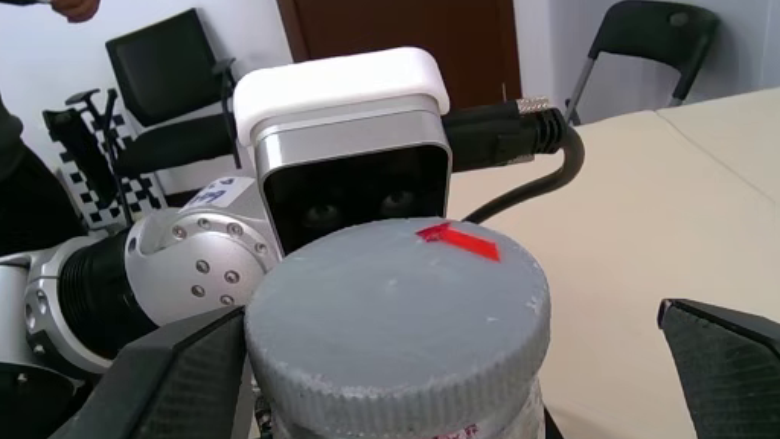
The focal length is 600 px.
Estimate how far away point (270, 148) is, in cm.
12.1
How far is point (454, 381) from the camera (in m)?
0.07
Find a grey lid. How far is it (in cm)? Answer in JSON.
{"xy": [389, 336], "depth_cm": 7.7}
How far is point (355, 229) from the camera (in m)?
0.11
